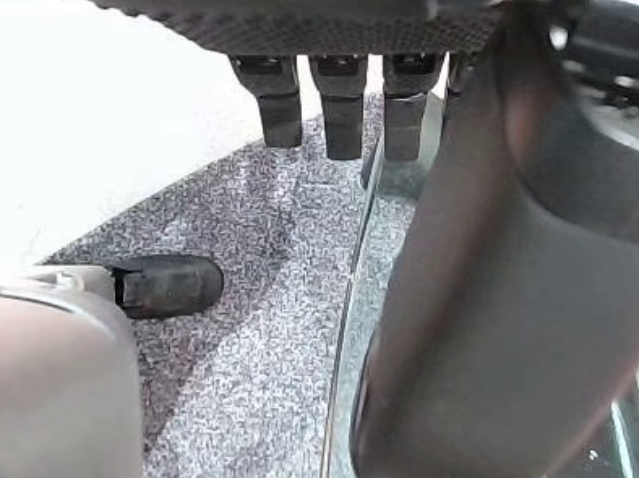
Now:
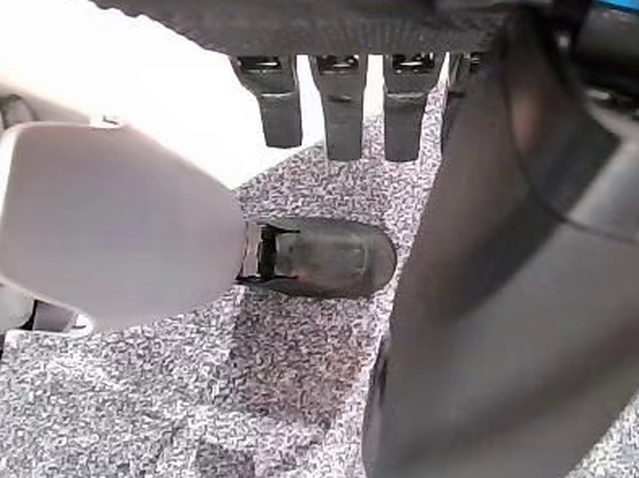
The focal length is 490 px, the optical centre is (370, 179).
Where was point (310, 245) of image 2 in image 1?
[153, 279]
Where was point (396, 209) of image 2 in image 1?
[225, 244]
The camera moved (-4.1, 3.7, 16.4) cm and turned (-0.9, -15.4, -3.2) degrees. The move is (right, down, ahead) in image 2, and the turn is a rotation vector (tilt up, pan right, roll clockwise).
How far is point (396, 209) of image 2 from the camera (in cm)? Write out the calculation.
Match in image 1: (225, 244)
Lens distortion: small
Without the rotation = (225, 244) rotated by (0.9, 15.4, 3.2) degrees = (358, 229)
Shift in x = 358 - 396 = -38 px
Pixels from centre = 358 - 370 = -12 px
Depth = (focal length * move right - pixels from centre * move ahead) / shift = (490 * (-4.1) - (-12) * 16.4) / (-38) = (-2009 - (-196.8)) / (-38) = -1812.2 / (-38) = 47.7 cm
